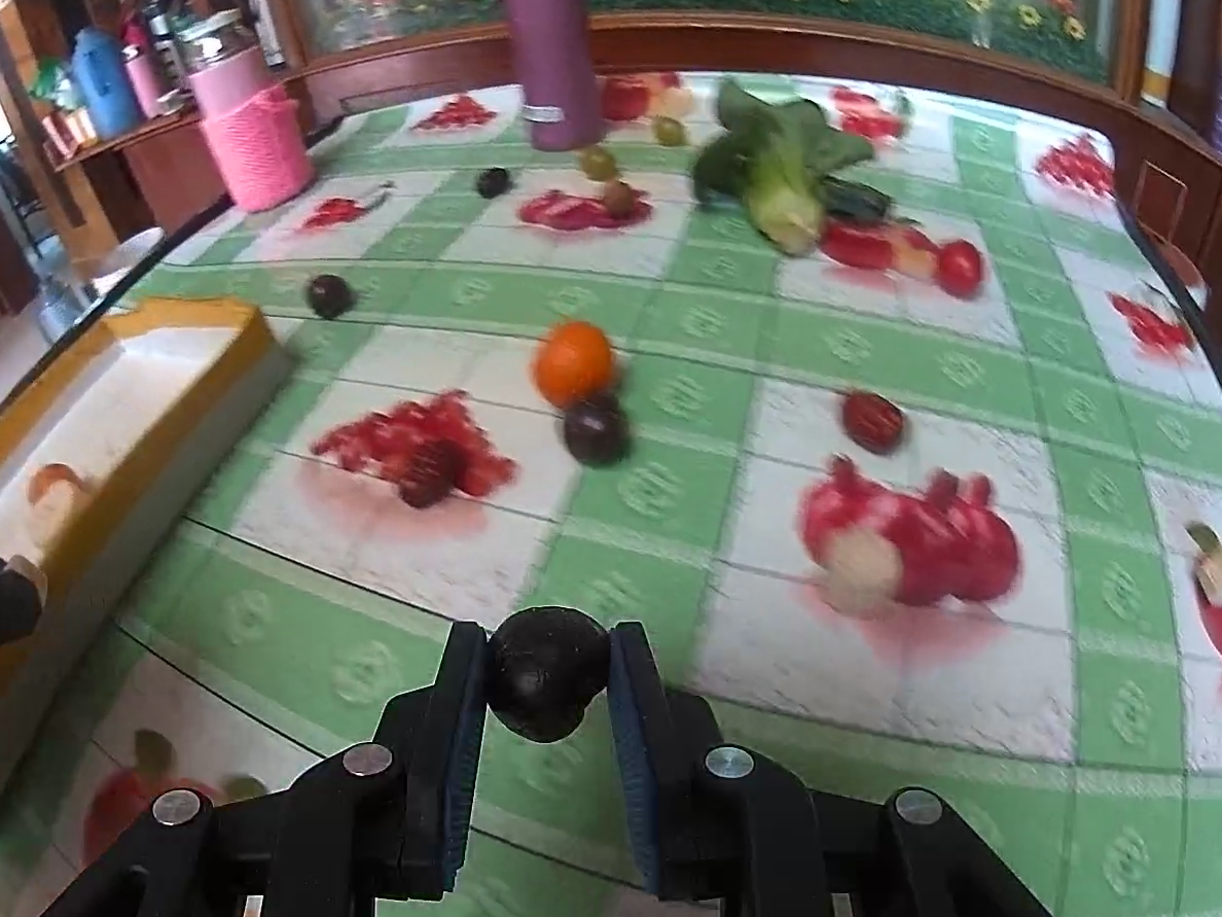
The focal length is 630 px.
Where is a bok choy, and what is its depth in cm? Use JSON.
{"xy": [781, 172], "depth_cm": 29.9}
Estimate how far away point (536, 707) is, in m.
0.112
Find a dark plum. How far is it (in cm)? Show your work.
Pixel: (596, 429)
Edge pixels: (584, 400), (610, 466)
Apparent size = sqrt((610 - 584)^2 + (466 - 400)^2) = 71 px
Actual size: about 2.6 cm
Depth = focal length * actual size / apparent size = 630 * 2.6 / 71 = 23.1 cm
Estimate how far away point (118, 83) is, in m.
1.216
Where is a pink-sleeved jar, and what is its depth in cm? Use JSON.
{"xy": [248, 120], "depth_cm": 41.9}
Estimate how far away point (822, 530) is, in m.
0.202
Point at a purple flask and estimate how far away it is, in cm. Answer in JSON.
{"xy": [549, 18], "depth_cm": 36.9}
